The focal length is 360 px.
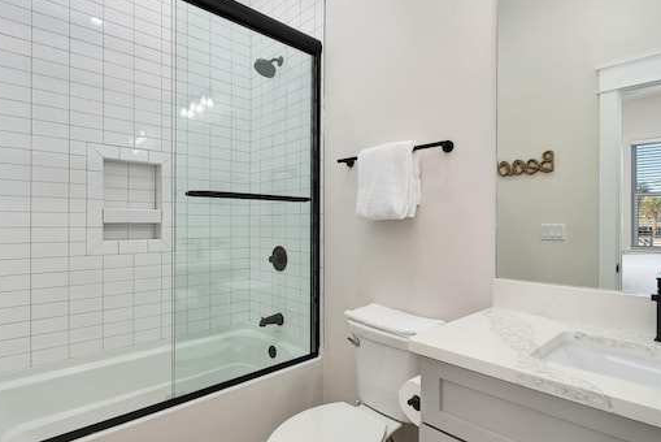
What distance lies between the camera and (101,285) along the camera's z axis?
1894 millimetres

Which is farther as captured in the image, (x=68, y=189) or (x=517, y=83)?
(x=68, y=189)

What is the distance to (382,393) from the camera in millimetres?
1378

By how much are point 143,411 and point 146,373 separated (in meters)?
0.59

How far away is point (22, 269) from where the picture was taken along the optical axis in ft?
5.55

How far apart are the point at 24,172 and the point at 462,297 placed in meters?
2.02

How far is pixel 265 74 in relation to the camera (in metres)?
1.88

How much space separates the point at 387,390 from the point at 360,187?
0.82m

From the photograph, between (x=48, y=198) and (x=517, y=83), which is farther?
(x=48, y=198)

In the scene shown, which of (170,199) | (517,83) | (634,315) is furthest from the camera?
(170,199)

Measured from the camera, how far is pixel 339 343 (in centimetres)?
184

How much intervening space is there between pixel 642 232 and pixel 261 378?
154 cm

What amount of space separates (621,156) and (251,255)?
155cm

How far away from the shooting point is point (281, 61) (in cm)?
190

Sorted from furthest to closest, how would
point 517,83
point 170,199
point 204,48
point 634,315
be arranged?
point 170,199
point 204,48
point 517,83
point 634,315

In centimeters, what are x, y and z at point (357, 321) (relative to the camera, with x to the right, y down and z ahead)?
(11, 42, 147)

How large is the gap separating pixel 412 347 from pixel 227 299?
3.78ft

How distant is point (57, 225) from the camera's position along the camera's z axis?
1.78 metres

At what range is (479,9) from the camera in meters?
1.32

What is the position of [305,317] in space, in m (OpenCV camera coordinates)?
(-0.13, 0.53, 1.95)

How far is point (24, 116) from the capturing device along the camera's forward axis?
171 centimetres

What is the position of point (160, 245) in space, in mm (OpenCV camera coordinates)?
(-970, 140, 2062)

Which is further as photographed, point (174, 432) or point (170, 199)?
point (170, 199)
